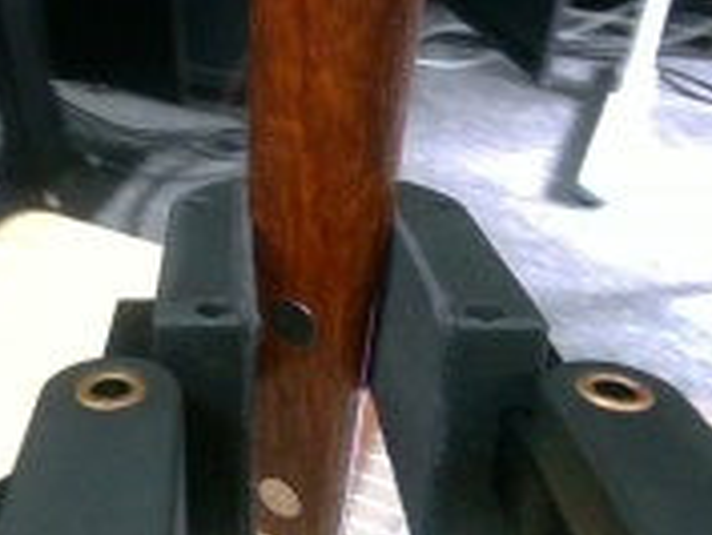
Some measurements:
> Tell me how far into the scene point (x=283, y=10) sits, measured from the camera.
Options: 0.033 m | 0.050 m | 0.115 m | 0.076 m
0.076 m
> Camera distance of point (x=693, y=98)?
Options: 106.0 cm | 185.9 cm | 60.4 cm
185.9 cm
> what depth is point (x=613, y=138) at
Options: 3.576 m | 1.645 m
1.645 m
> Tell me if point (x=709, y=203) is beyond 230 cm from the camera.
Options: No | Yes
No
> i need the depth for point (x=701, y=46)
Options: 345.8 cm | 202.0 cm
202.0 cm
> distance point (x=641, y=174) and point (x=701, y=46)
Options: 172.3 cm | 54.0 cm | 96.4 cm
54.0 cm
